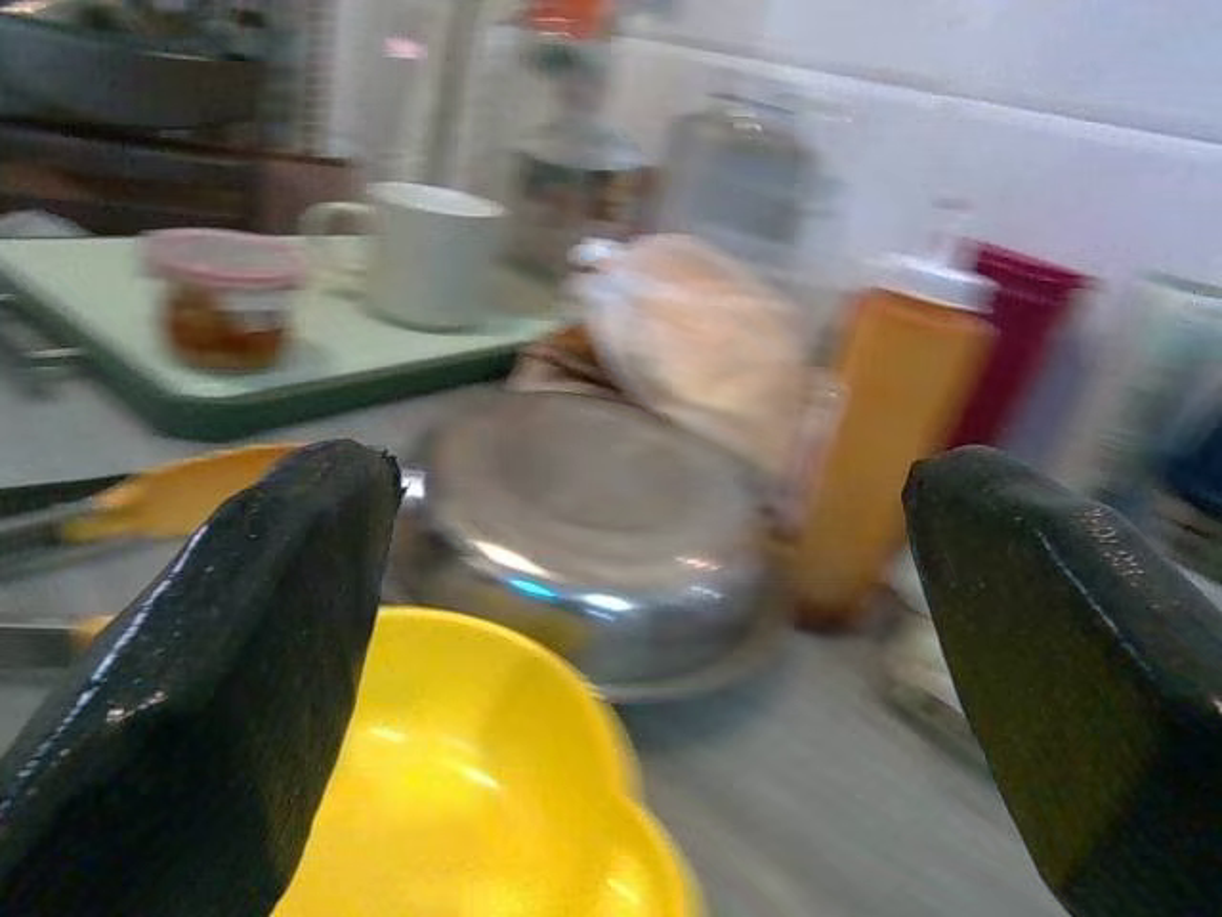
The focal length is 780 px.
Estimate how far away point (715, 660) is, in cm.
25.8
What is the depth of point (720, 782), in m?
0.249
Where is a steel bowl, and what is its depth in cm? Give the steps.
Position in the image: (569, 520)
Edges: (410, 451), (782, 630)
Apparent size = sqrt((782 - 410)**2 + (630 - 451)**2) = 413 px
Actual size ~ 16.0 cm
Distance = focal length * actual size / apparent size = 780 * 16.0 / 413 = 30.2 cm
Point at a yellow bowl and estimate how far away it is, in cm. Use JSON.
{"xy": [482, 797], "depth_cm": 22.0}
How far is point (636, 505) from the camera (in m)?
0.291
